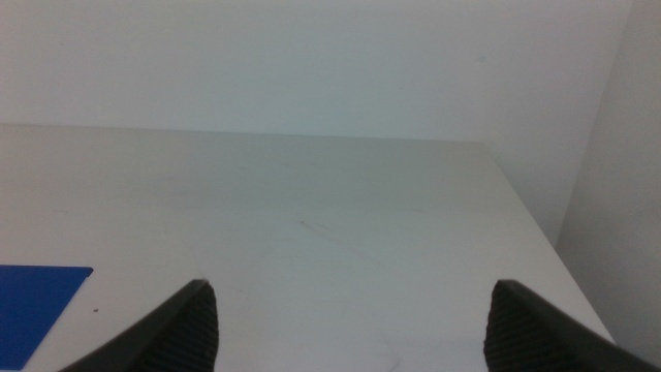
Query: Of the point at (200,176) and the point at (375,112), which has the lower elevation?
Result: the point at (200,176)
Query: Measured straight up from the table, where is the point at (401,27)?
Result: roughly 5.8 in
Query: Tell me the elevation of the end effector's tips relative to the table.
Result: roughly 6.0 in
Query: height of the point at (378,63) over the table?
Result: roughly 4.0 in
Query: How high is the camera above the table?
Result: roughly 9.2 in
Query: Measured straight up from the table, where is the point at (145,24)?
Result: roughly 5.4 in
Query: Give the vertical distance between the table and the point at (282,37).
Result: roughly 5.1 in
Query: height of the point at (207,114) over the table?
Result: roughly 1.0 in
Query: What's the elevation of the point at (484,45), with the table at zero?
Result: roughly 5.1 in
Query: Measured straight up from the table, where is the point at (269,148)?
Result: roughly 0.0 in
